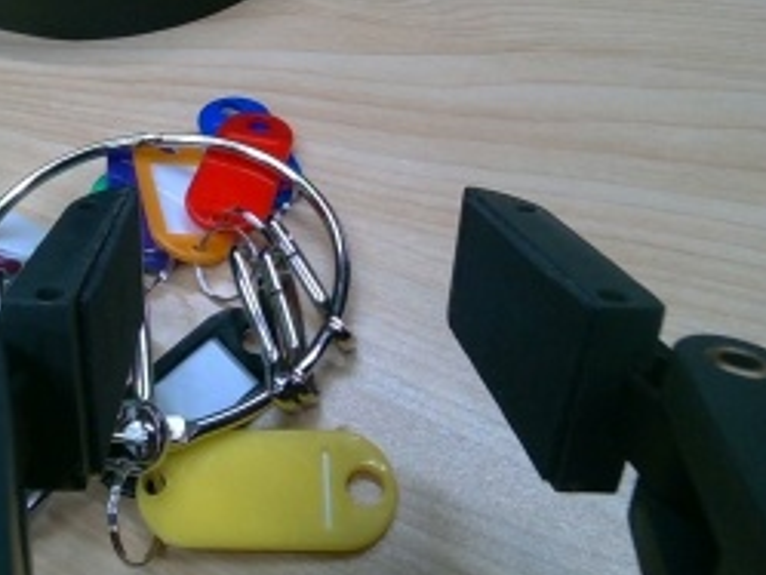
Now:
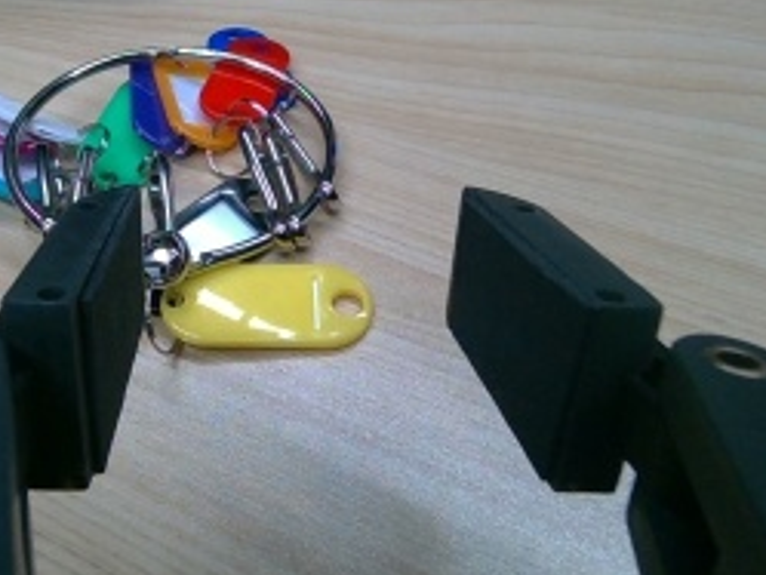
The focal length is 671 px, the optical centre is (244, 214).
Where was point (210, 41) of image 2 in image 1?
[202, 115]
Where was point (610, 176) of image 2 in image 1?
[684, 295]
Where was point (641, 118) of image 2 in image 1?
[717, 211]
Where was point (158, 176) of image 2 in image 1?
hidden
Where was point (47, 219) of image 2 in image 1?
out of view
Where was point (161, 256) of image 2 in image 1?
[135, 432]
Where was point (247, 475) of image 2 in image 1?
out of view
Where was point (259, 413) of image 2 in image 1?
out of view
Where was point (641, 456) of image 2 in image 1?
on the gripper
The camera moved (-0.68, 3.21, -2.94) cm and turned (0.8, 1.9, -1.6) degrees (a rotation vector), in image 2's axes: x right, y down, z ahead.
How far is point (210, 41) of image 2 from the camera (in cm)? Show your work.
Match in image 1: (202, 115)
Lens distortion: small
Without the rotation = (202, 115) rotated by (-0.8, -1.9, 1.6) degrees = (182, 123)
Shift in y = 123 − 41 = 82 px
Pixels from centre = 123 − 214 = -91 px
Depth = (focal length × move down − pixels from centre × move ahead) / shift = (671 × 3.21 − (-91) × (-2.94)) / 82 = (2153.91 − 267.54) / 82 = 1886.37 / 82 = 23.0 cm
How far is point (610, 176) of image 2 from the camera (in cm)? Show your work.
Match in image 1: (684, 295)
Lens distortion: small
Without the rotation = (684, 295) rotated by (-0.8, -1.9, 1.6) degrees = (651, 314)
Shift in y = 314 − 176 = 138 px
Pixels from centre = 314 − 214 = 100 px
Depth = (focal length × move down − pixels from centre × move ahead) / shift = (671 × 3.21 − 100 × (-2.94)) / 138 = (2153.91 − (-294)) / 138 = 2447.91 / 138 = 17.7 cm
